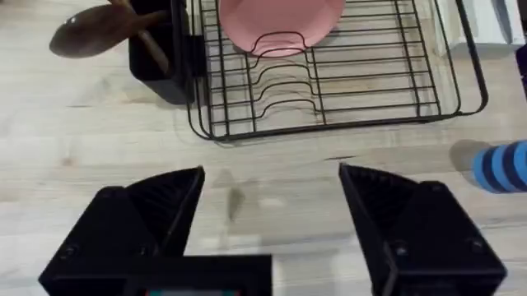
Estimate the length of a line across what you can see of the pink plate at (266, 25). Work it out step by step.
Actual span ~ 16.4 cm
Opposite edges: (223, 28), (332, 28)
Apparent span = 332 - 223 = 109 px
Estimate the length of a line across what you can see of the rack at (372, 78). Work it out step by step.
Actual span ~ 40.5 cm
Opposite edges: (196, 70), (481, 70)
Apparent span = 481 - 196 = 285 px
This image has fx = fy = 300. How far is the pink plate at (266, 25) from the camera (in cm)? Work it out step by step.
Distance = focal length * actual span / apparent span = 300 * 16.4 / 109 = 45.1 cm
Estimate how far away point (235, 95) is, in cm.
47.9
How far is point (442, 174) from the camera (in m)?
0.481
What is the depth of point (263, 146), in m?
0.466
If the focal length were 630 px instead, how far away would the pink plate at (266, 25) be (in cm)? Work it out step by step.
Distance = focal length * actual span / apparent span = 630 * 16.4 / 109 = 94.8 cm
